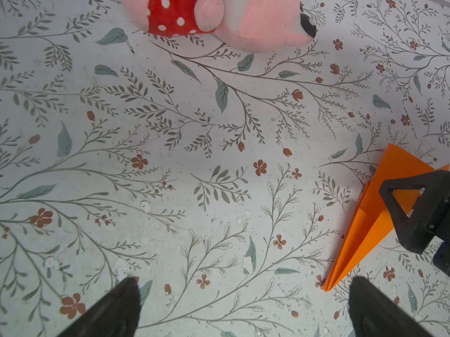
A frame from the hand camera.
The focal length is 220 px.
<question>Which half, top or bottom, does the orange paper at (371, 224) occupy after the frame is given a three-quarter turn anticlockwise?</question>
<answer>bottom</answer>
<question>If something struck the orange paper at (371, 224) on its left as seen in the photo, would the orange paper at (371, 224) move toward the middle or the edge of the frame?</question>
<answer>the edge</answer>
